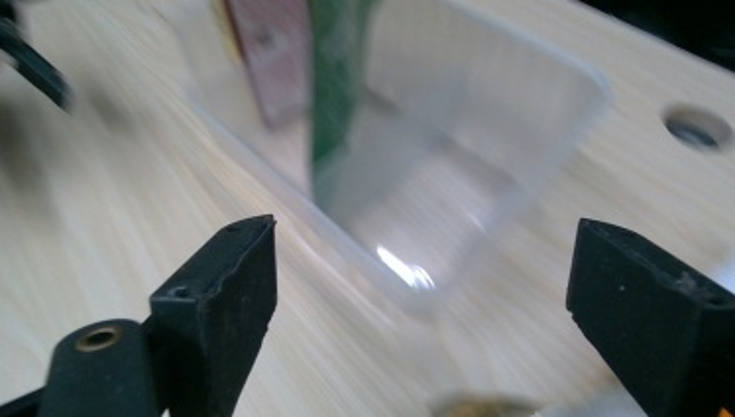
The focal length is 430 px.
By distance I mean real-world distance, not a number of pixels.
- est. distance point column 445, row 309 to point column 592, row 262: 16 centimetres
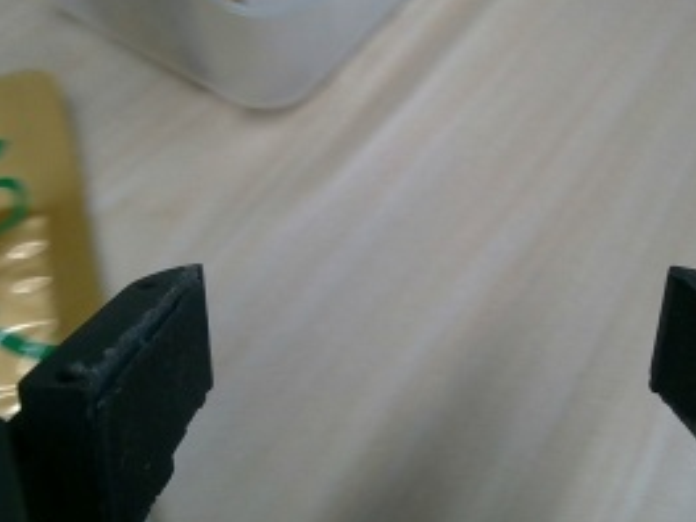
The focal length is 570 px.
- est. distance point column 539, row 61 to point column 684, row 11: 8 centimetres
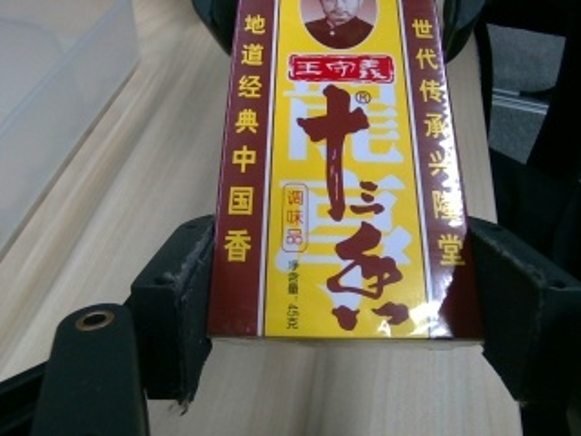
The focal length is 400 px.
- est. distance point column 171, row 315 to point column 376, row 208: 5 centimetres
